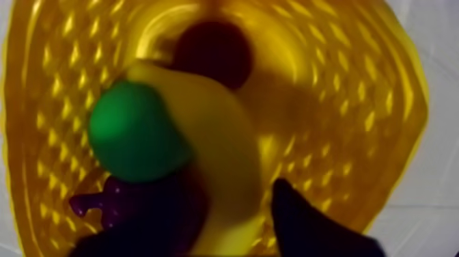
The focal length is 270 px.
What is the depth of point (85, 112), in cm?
12.9
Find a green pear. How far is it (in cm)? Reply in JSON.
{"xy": [133, 133], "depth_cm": 12.2}
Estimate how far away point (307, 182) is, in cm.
17.7
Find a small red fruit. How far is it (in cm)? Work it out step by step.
Position in the image: (215, 50)
Opposite edges: (179, 39), (252, 63)
Apparent size = √((252 - 179)² + (63 - 39)²) = 77 px
True size ≈ 4.9 cm
Distance from the camera = focal length · true size / apparent size = 270 · 4.9 / 77 = 17.2 cm
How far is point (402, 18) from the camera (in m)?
0.181
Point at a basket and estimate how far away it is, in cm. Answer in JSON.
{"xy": [354, 102], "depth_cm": 14.6}
